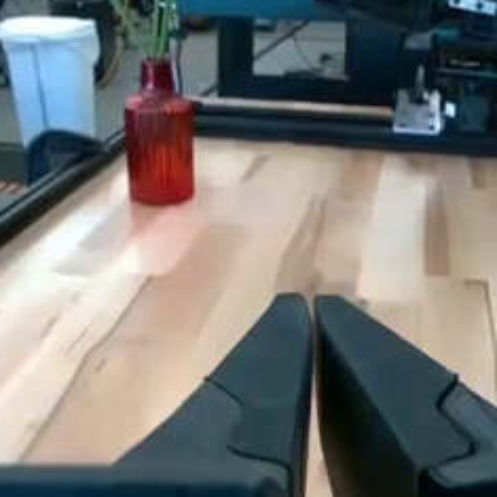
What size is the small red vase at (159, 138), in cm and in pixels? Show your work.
Physical size ≈ 12.4 cm
Edges: (159, 60), (159, 204)
Size in the image = 204 - 60 = 144 px
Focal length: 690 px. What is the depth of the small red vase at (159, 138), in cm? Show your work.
Distance from the camera = focal length × physical size / size in the image = 690 × 12.4 / 144 = 59.4 cm
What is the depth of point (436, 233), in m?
0.551
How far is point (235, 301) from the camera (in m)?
0.456
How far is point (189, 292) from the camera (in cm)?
46.5
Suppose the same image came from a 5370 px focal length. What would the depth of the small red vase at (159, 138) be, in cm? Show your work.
Distance from the camera = focal length × physical size / size in the image = 5370 × 12.4 / 144 = 462.4 cm
